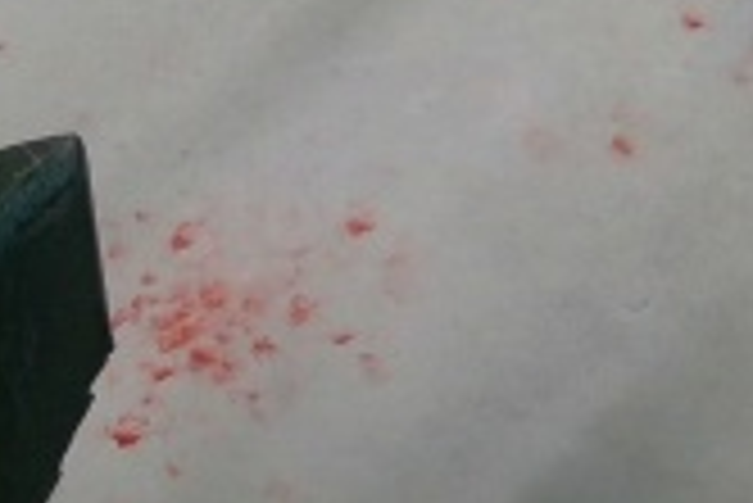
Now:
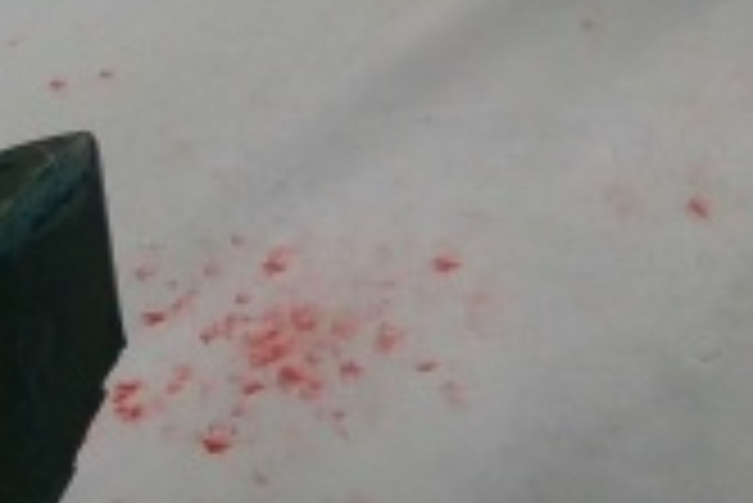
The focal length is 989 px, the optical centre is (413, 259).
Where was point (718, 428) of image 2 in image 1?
[649, 382]
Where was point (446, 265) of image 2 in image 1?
[360, 227]
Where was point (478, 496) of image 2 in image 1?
[401, 473]
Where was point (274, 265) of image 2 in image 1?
[180, 240]
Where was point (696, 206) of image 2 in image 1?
[620, 144]
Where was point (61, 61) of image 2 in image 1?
out of view
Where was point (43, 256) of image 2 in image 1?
on the gripper
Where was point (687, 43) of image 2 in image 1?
out of view
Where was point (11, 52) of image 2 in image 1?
out of view
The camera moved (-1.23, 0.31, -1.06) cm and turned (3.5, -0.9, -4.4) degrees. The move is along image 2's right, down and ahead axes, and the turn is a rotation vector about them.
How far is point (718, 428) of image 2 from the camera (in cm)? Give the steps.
In image 1: (649, 382)
Lens distortion: small
Corrected for the turn = (649, 382) rotated by (-3.5, 0.9, 4.4) degrees = (655, 463)
Disparity in x = 655 − 718 = -63 px
Pixels from centre = 655 − 413 = 242 px
Depth = (focal length × move right − pixels from centre × move ahead) / disparity = (989 × (-1.23) − 242 × (-1.06)) / (-63) = (-1216.47 − (-256.52)) / (-63) = -959.95 / (-63) = 15.2 cm
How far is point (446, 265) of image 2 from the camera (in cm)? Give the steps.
In image 1: (360, 227)
Lens distortion: small
Corrected for the turn = (360, 227) rotated by (-3.5, 0.9, 4.4) degrees = (376, 284)
Disparity in x = 376 − 446 = -70 px
Pixels from centre = 376 − 413 = -37 px
Depth = (focal length × move right − pixels from centre × move ahead) / disparity = (989 × (-1.23) − (-37) × (-1.06)) / (-70) = (-1216.47 − 39.22) / (-70) = -1255.69 / (-70) = 17.9 cm
